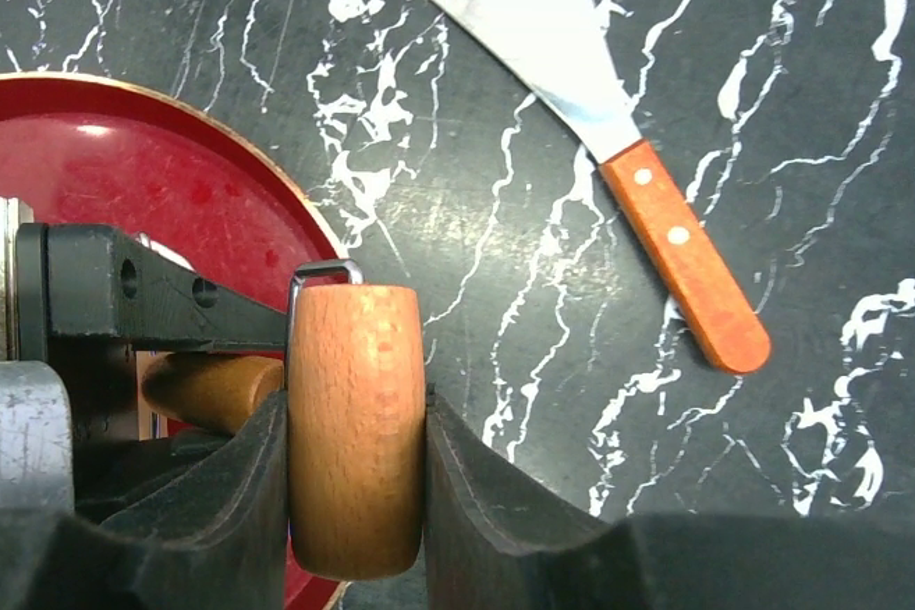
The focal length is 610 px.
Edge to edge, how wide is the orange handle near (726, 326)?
2.5 cm
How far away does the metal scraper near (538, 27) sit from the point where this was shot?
27.4 cm
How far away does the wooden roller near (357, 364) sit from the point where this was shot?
12.1 cm
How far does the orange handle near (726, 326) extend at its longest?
11.4 cm
